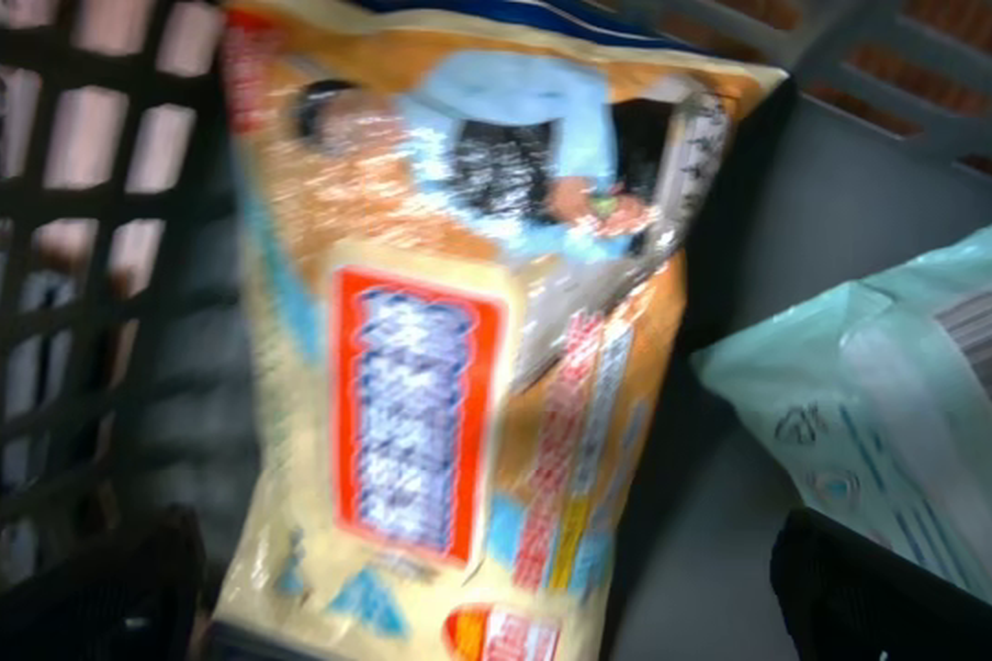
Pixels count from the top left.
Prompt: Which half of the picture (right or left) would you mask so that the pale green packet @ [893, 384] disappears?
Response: Right

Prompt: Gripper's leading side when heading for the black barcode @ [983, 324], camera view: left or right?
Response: Right

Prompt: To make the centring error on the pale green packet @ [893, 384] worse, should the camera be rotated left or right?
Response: Left

